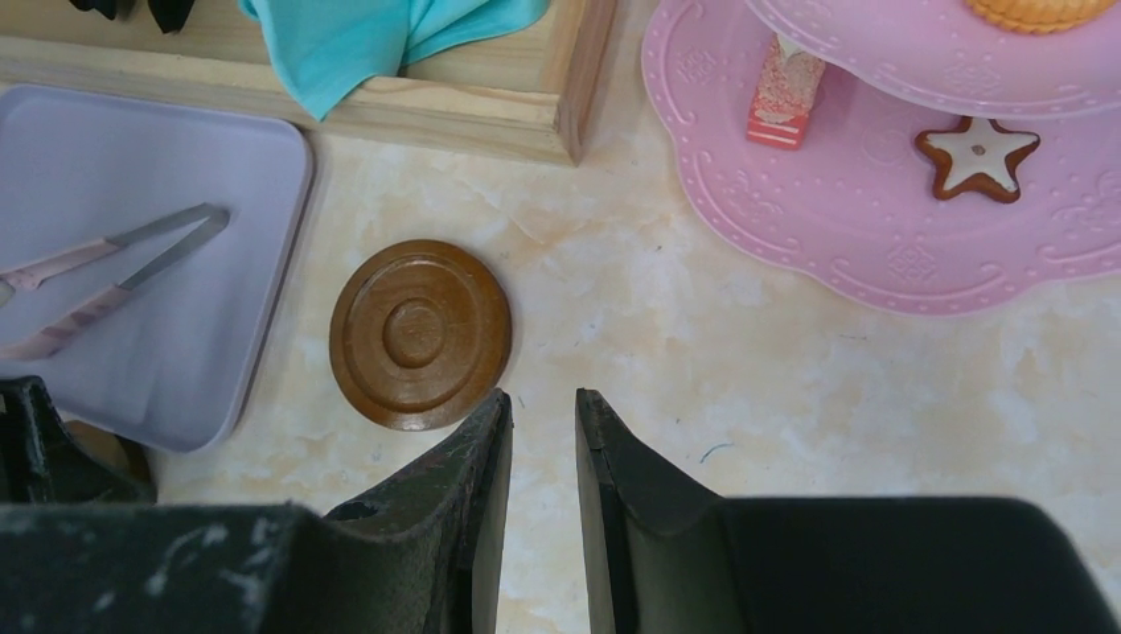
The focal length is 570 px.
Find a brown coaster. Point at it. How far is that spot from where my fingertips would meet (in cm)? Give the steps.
Where the fingertips would meet: at (545, 399), depth ≈ 14.9 cm
Brown coaster: at (422, 333), depth ≈ 32.5 cm
Ahead = object depth − fingertip depth = 32.5 − 14.9 = 17.6 cm
Right of the fingertips ≈ -7.5 cm
Down from the fingertips ≈ -1.3 cm
Total distance = √(ahead² + right² + down²) = √(17.6² + (-7.5)² + (-1.3)²) = 19.2 cm
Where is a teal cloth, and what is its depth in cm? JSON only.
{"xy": [336, 40], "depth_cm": 31.5}
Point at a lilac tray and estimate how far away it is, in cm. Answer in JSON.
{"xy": [110, 161], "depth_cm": 41.4}
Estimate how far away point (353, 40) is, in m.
0.32
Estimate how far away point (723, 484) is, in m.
0.28
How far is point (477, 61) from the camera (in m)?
0.34
